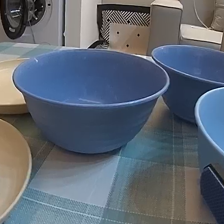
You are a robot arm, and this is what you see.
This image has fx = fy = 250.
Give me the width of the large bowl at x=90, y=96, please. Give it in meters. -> 0.117 m or so.
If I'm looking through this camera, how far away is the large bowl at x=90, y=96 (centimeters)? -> 33.4 cm.
